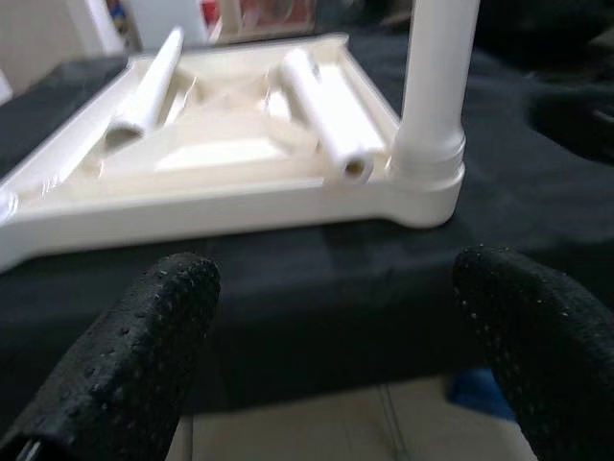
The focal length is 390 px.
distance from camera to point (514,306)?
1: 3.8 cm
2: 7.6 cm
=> 2
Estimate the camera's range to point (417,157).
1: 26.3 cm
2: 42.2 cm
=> 1
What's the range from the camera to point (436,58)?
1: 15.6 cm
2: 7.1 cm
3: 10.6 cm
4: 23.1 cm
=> 4
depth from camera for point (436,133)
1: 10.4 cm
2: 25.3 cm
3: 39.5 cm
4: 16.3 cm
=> 2
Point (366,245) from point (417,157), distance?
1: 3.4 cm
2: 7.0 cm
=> 2
